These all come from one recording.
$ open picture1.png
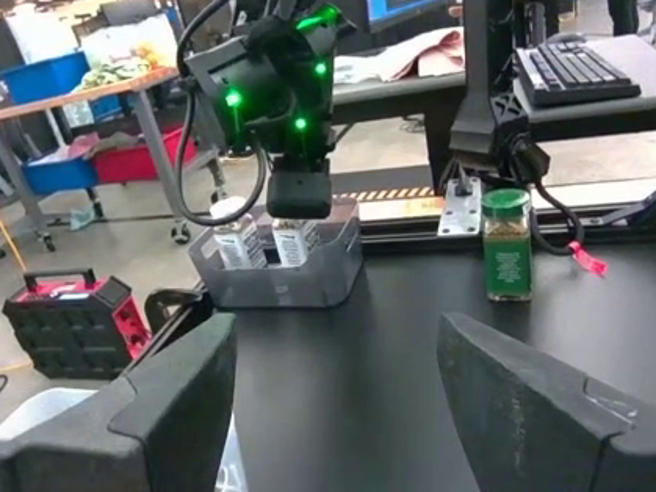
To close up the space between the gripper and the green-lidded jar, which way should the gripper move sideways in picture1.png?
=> right
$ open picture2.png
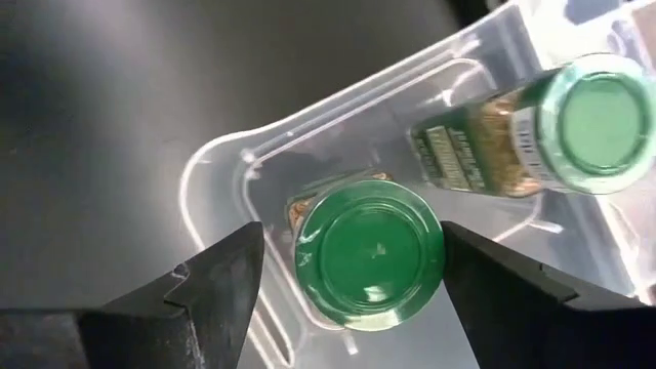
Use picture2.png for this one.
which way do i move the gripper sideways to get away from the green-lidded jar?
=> left
